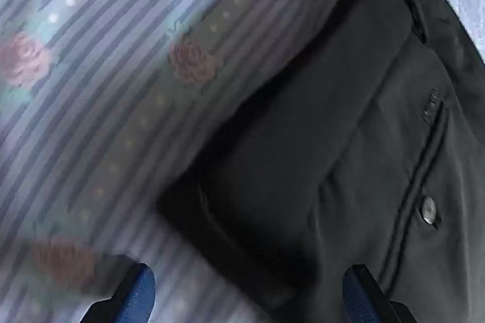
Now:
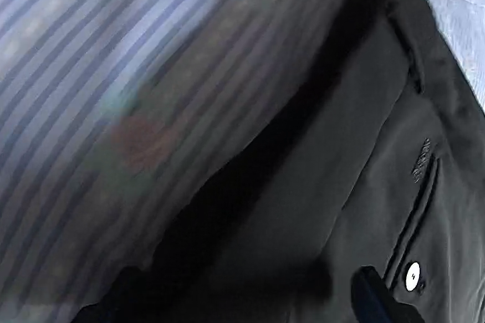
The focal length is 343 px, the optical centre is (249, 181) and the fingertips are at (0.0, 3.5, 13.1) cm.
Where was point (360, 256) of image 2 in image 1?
[377, 177]
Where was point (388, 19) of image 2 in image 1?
out of view
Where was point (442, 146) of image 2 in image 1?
[450, 96]
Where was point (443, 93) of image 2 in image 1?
[448, 48]
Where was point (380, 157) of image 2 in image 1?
[390, 90]
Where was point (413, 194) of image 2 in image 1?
[424, 133]
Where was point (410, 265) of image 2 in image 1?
[425, 198]
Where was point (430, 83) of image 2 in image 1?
[435, 38]
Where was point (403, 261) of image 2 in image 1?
[419, 192]
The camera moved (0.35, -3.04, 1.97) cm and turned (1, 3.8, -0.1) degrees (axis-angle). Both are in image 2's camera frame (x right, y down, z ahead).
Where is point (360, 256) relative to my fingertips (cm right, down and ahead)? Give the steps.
In image 1: (377, 177)
Lens distortion: small
Corrected for the turn = (377, 177) rotated by (-1, -3.8, 0.1) degrees = (352, 183)
Parallax in y = 183 - 256 = -73 px
Pixels from centre = 183 - 181 = 2 px
Depth = (focal length * move down - pixels from centre * move ahead) / parallax = (343 * (-3.04) - 2 * 1.97) / (-73) = (-1042.72 - 3.94) / (-73) = -1046.66 / (-73) = 14.3 cm
Right of the camera ~ 4.9 cm
Down from the camera ~ 3.3 cm
Offset = (right, down, depth) - fingertips = (4.9, 3.3, 14.3) - (0.0, 3.5, 13.1) = (4.9, -0.2, 1.2) cm
Between the fingers? maybe
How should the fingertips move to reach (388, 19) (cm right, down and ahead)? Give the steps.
In image 1: out of view, so can't triangulate
Estimated depth ~ 13.5 cm
Right of the camera ~ 6.4 cm
Down from the camera ~ -7.4 cm
Offset = (right, down, depth) - fingertips = (6.4, -7.4, 13.5) - (0.0, 3.5, 13.1) = (6.4, -10.9, 0.4) cm
Between the fingers? no
